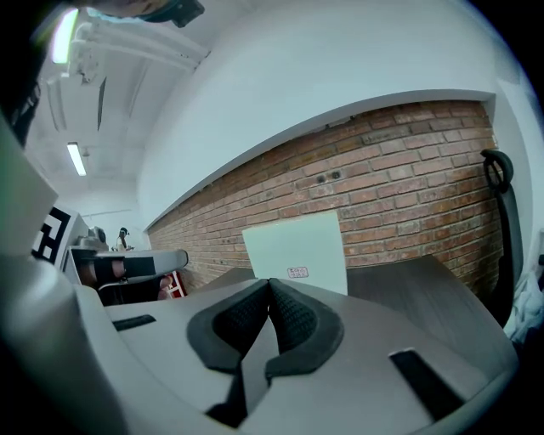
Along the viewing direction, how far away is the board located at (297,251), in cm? 29.1 cm.
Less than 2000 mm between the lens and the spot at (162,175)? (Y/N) Y.
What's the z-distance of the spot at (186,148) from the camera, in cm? 88.0 cm.
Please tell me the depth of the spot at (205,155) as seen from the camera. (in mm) 757 mm.
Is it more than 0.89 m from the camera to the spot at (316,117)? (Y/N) N.
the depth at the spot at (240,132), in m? 0.591 m.
